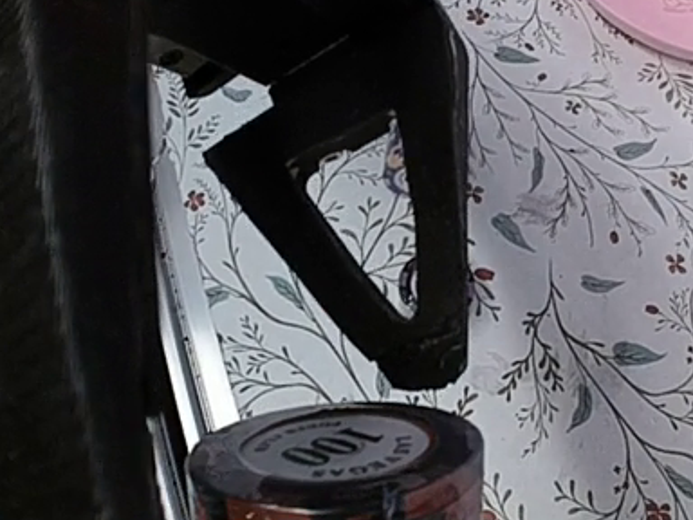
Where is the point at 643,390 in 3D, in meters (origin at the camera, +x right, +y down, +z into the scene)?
(0.159, 0.070, 0.299)

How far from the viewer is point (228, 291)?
13.76 inches

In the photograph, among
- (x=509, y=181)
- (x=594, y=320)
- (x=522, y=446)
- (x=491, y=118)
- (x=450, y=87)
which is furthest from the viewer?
(x=491, y=118)

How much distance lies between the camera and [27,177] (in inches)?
1.41

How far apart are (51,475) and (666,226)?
375 mm

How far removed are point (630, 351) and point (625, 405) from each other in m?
0.031

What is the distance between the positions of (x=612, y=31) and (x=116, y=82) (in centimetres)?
47.1

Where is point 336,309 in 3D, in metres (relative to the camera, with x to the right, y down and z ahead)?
(-0.002, 0.011, 0.133)

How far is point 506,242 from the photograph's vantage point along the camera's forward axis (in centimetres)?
34.8

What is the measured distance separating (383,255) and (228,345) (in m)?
0.101

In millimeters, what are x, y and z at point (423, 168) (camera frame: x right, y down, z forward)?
(16, -19, 125)

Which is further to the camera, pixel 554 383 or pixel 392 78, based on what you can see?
pixel 554 383

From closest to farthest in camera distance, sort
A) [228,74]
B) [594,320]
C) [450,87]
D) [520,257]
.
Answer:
1. [450,87]
2. [228,74]
3. [594,320]
4. [520,257]

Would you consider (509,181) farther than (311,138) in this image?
Yes

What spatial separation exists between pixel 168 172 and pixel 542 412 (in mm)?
275

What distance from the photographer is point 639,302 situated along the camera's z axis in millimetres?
323

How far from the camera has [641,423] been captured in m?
0.292

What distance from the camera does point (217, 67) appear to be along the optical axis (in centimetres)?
14.1

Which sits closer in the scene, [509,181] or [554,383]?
[554,383]

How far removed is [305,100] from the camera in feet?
0.460

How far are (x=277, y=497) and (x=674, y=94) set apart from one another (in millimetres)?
433

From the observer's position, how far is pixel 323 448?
72 millimetres

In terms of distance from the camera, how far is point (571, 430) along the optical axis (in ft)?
0.969
